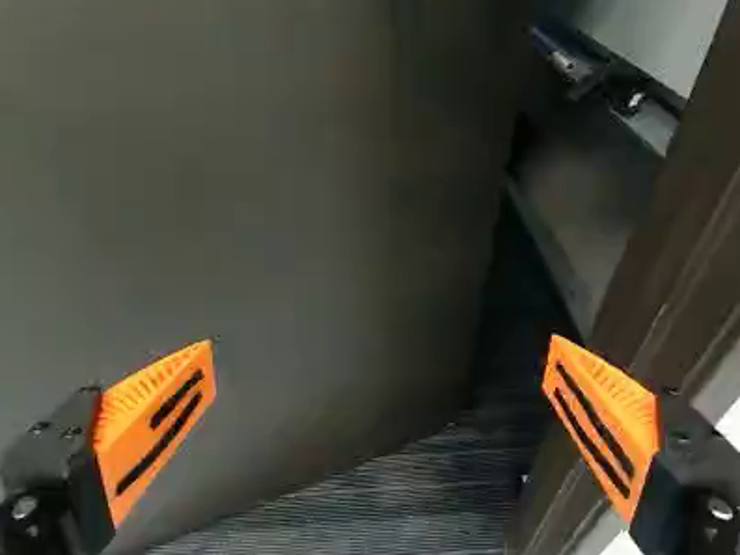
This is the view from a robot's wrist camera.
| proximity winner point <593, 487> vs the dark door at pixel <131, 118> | The dark door at pixel <131, 118>. |
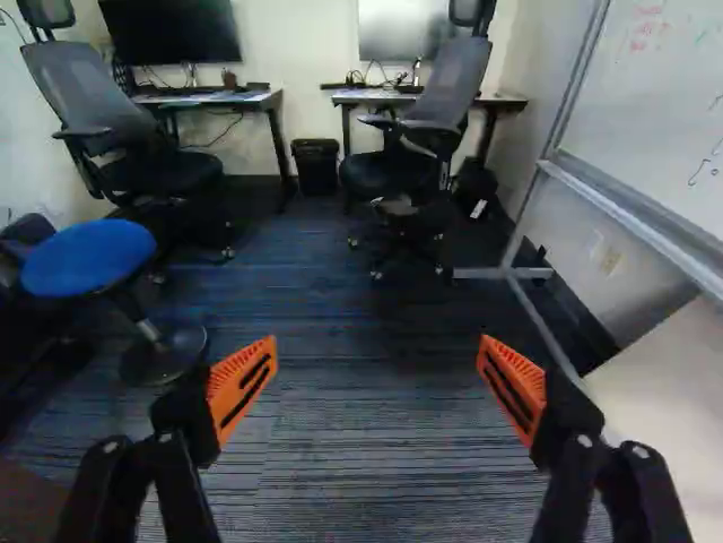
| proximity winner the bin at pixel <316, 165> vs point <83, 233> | Point <83, 233>. |
